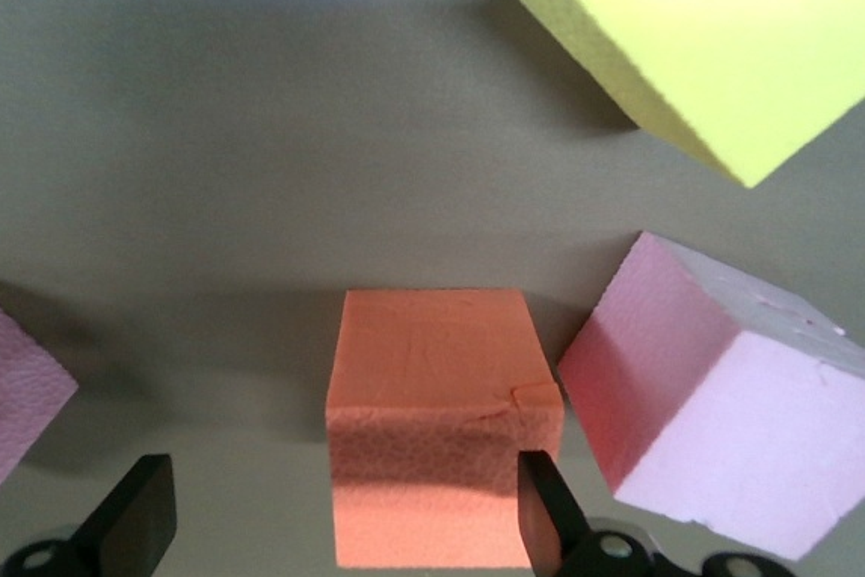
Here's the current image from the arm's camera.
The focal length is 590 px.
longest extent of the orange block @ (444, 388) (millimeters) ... 82
